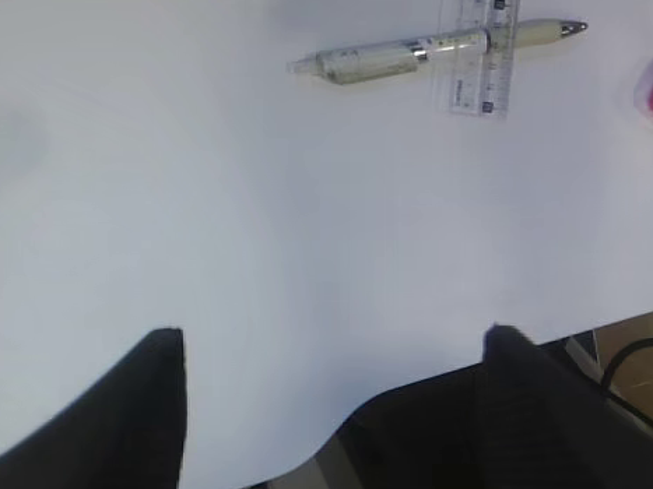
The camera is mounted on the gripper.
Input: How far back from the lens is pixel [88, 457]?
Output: Roughly 0.081m.
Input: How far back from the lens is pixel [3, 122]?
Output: Roughly 0.301m.
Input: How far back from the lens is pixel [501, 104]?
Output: Roughly 0.340m.
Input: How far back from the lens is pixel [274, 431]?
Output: Roughly 0.338m.
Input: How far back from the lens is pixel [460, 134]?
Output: Roughly 0.339m.
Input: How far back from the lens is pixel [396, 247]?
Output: Roughly 0.339m.
